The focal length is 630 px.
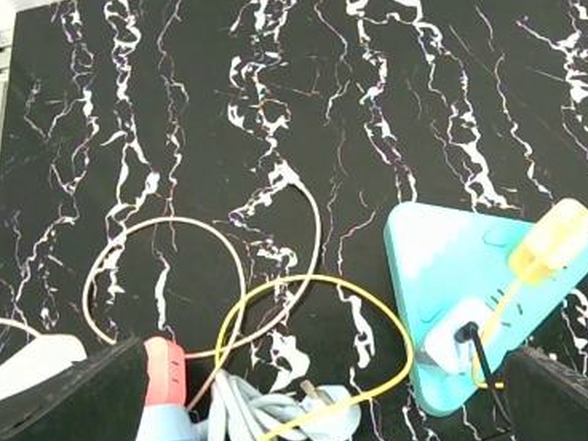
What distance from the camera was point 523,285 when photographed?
0.377 metres

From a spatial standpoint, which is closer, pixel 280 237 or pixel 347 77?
pixel 280 237

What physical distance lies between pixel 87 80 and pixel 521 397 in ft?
1.796

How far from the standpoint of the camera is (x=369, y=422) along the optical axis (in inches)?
15.34

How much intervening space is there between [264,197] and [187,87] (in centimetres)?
14.2

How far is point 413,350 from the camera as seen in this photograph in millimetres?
368

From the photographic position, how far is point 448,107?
49.6cm

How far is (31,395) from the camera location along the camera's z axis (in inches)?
4.13

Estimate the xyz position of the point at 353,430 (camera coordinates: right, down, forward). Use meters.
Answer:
(0.036, 0.126, 0.363)

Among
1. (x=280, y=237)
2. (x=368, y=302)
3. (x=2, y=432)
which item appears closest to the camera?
(x=2, y=432)

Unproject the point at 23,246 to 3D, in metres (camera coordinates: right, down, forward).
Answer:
(-0.218, 0.022, 0.516)

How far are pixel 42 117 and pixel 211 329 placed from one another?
27.6 centimetres

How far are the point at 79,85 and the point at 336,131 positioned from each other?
251 millimetres

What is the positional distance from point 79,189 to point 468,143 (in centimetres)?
32.0

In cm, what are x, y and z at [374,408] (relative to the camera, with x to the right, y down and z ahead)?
(5.2, 12.2, 39.3)

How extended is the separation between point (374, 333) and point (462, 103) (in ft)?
0.665

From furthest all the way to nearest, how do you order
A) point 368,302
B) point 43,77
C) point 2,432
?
point 43,77 → point 368,302 → point 2,432

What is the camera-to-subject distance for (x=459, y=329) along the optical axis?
31.8 centimetres

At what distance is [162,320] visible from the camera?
45.7 cm

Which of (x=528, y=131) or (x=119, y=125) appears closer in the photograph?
(x=528, y=131)

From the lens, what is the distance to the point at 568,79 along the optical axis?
1.595 feet

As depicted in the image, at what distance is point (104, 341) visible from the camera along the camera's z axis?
1.504ft

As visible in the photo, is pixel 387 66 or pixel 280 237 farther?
pixel 387 66
